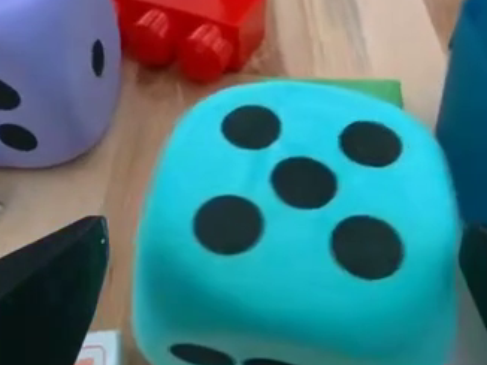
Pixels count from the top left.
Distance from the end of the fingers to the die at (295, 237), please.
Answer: Estimated at 0.7 cm.
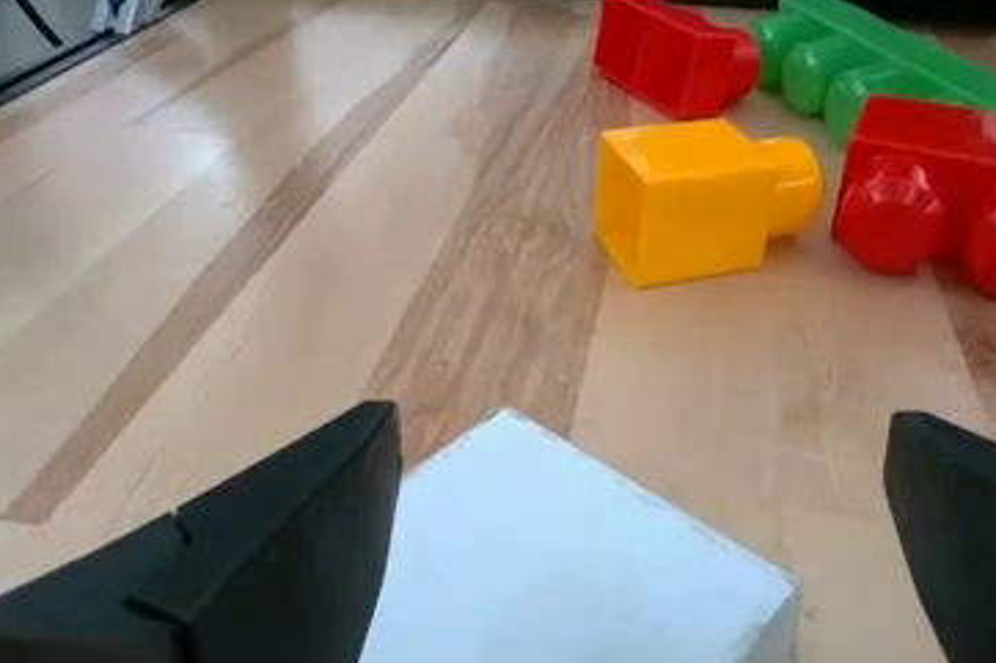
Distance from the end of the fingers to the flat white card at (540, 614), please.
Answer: Estimated at 3.3 cm.
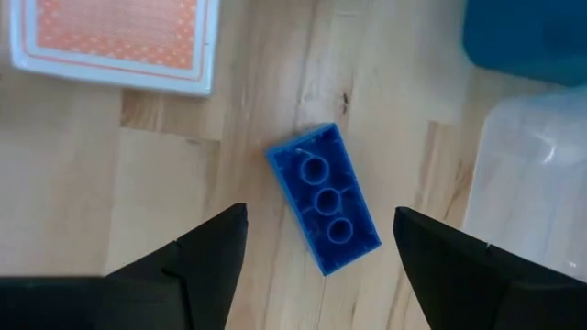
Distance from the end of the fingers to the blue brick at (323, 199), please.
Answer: Estimated at 2.8 cm.
